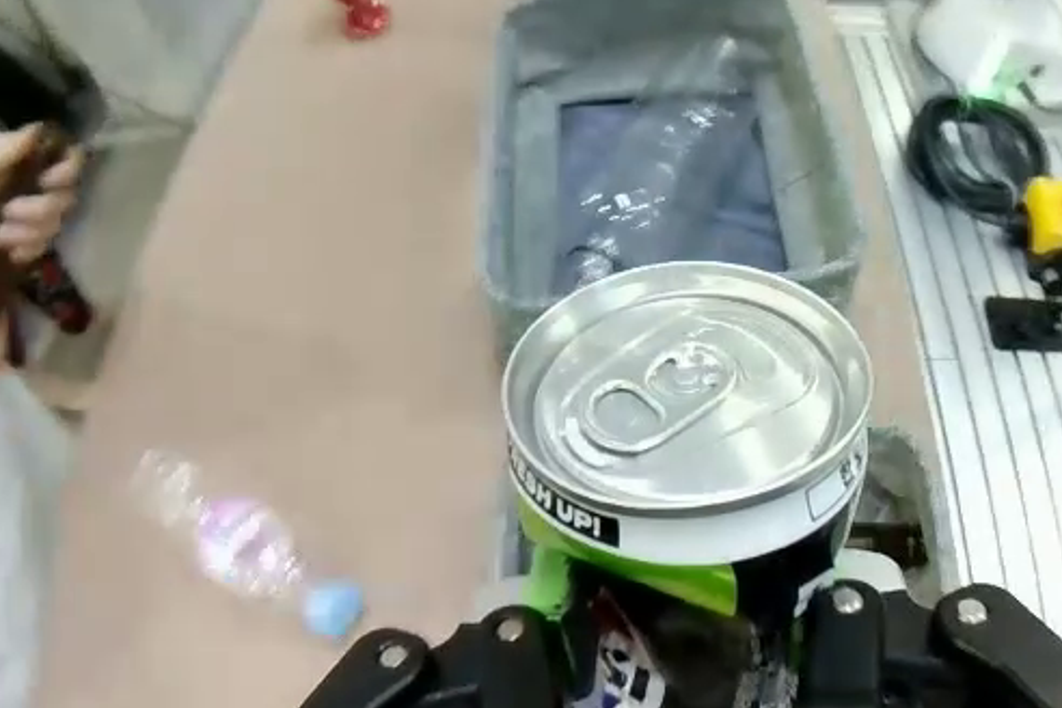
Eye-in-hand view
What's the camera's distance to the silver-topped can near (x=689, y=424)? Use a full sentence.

Seen from the camera, the silver-topped can near (x=689, y=424) lies at a depth of 4.3 in.

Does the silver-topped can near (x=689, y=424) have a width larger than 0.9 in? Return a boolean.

true

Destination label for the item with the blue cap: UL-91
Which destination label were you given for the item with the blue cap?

The destination label is UL-91.

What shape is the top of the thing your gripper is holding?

Round

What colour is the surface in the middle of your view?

Beige or light brown

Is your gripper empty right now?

No

